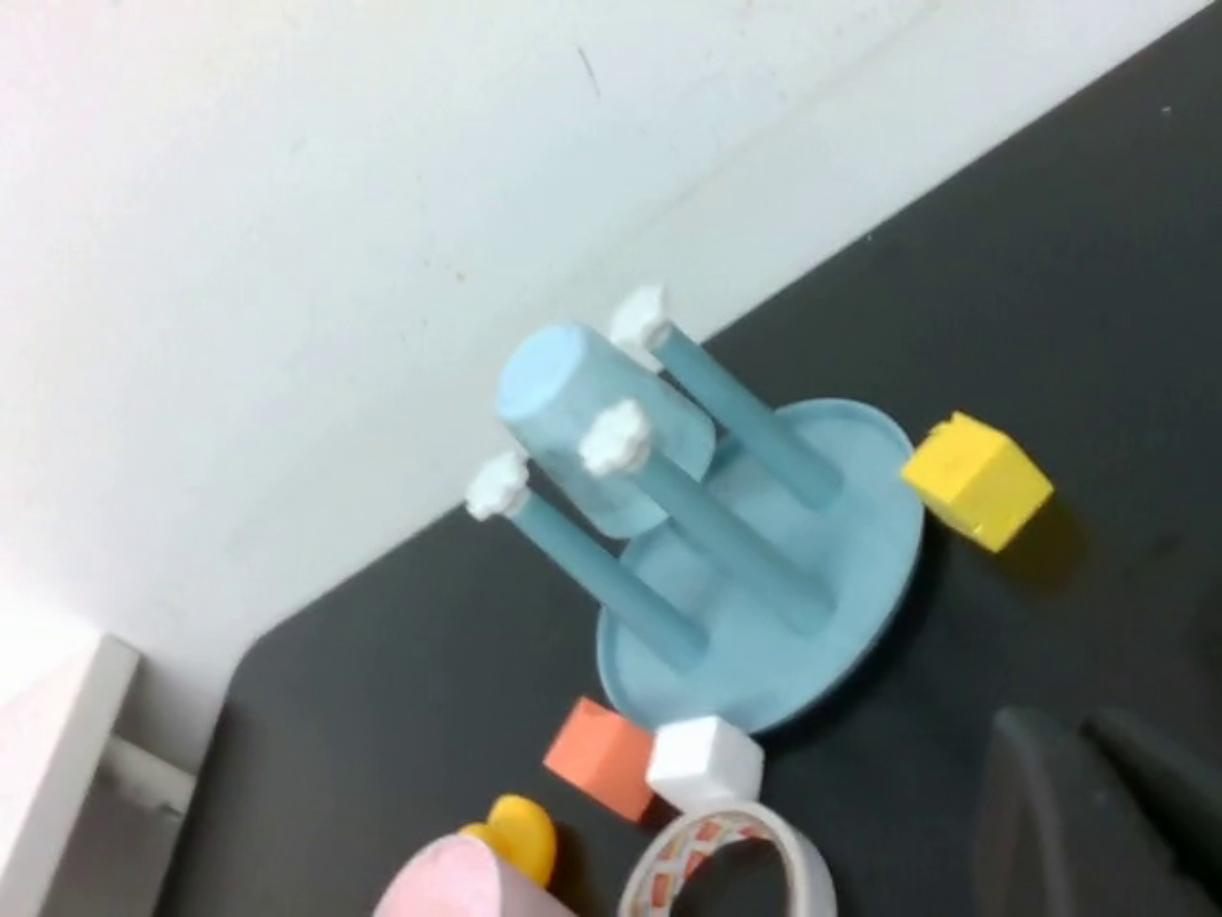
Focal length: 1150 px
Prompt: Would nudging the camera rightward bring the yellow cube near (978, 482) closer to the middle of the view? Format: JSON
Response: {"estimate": "yes"}

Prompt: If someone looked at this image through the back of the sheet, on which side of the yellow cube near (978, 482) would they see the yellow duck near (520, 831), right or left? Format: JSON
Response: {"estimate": "right"}

